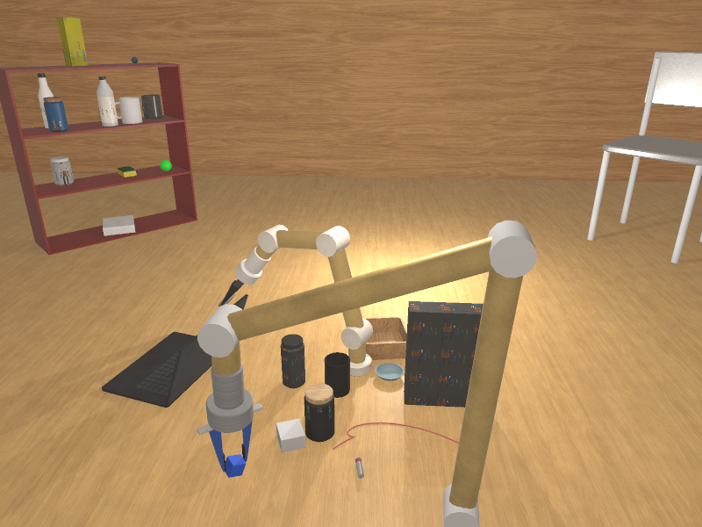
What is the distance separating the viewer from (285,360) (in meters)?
1.466

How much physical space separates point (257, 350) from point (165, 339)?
0.308 m

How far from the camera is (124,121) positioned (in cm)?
252.2

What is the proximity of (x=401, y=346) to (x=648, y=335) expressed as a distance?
851mm

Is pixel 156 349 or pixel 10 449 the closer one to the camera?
pixel 10 449

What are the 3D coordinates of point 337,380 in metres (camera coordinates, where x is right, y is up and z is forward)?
(-0.037, -0.318, 1.444)

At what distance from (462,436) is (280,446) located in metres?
0.589

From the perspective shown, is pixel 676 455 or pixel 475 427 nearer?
pixel 475 427

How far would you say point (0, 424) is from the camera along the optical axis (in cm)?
136.0

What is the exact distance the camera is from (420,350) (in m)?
1.370

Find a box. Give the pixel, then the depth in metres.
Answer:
(440,352), 1.368 metres

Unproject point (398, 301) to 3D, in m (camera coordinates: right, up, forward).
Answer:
(0.179, -0.143, 1.995)

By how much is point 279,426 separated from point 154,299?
94.2cm

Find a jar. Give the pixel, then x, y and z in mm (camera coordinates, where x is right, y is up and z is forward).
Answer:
(293, 361), at (-158, -268, 1462)

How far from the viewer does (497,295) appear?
72.2 cm

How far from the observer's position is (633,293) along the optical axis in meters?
2.063

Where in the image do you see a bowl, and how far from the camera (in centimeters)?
[389,371], 157.2 centimeters

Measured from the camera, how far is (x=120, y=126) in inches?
96.27

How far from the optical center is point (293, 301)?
0.775m

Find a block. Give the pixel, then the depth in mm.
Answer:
[290, 435], 1274 mm

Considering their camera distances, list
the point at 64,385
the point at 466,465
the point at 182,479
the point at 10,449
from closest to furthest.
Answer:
the point at 466,465, the point at 182,479, the point at 10,449, the point at 64,385
